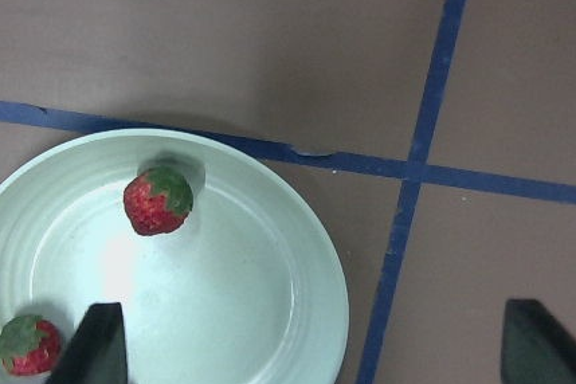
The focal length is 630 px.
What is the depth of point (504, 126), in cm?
31.1
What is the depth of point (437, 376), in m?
0.348
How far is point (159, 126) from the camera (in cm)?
30.9
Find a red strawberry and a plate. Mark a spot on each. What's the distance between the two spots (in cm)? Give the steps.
Red strawberry: at (159, 198), depth ≈ 28.7 cm
Plate: at (234, 298), depth ≈ 32.8 cm
Difference across the image ≈ 6.4 cm
Depth difference = 32.8 − 28.7 = 4.1 cm
Distance = √(difference across the image² + depth difference²) = √(6.4² + 4.1²) = 7.6 cm
